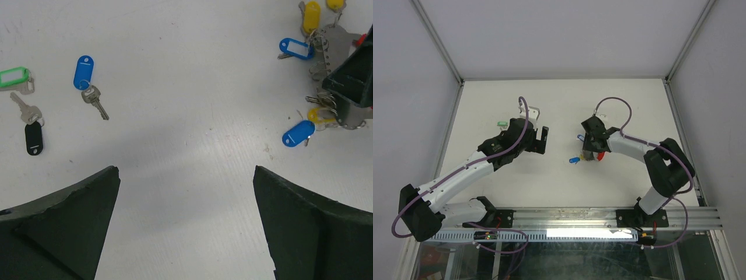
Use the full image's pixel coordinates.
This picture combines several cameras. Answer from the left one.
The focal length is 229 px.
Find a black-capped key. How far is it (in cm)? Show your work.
Location: (33, 137)
Endpoints: (32, 123), (35, 155)
Apparent size = √((35 - 32)² + (155 - 123)²) = 32 px
True size ≈ 4.5 cm
Depth = focal length × true size / apparent size = 229 × 4.5 / 32 = 32.2 cm
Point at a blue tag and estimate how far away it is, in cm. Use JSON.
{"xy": [298, 133], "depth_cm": 30.9}
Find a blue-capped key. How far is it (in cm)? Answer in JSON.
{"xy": [85, 79], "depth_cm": 31.1}
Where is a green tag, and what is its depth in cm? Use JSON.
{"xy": [14, 78], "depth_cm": 30.7}
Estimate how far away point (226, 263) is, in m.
0.30
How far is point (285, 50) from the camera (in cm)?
31.7
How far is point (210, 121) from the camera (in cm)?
31.3
